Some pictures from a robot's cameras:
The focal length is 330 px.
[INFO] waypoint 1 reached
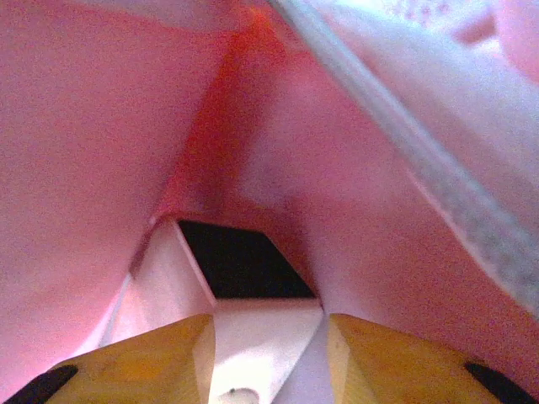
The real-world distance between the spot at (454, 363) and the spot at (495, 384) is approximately 8 mm.
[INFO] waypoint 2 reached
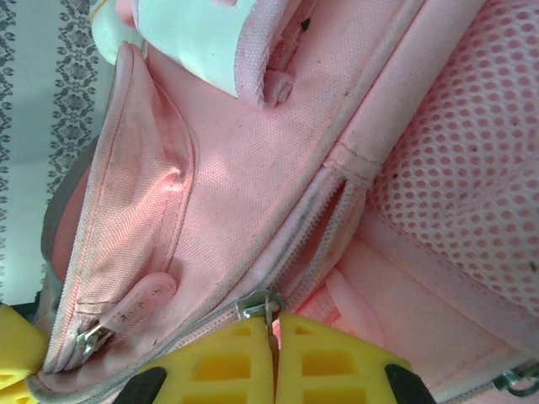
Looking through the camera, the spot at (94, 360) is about 139 mm away.
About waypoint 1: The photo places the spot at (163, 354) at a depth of 69 mm.
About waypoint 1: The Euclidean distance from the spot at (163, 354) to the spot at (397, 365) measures 48 mm.
